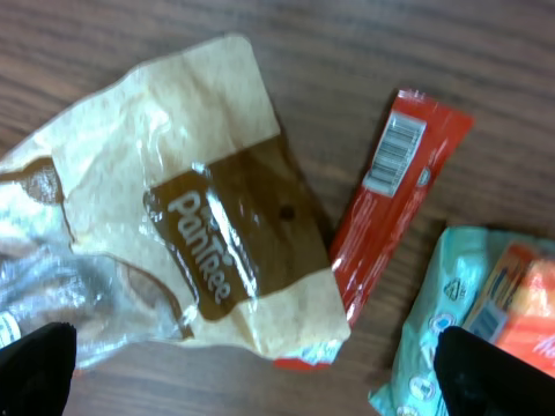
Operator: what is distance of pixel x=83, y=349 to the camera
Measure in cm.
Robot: about 18.9 cm
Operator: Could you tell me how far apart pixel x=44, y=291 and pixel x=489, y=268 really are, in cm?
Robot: about 20.8 cm
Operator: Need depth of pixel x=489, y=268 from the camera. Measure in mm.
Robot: about 166 mm
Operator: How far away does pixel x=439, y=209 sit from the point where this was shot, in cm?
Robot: about 17.6 cm
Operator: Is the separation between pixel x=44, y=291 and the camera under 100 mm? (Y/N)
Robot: N
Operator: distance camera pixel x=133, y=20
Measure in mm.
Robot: about 147 mm
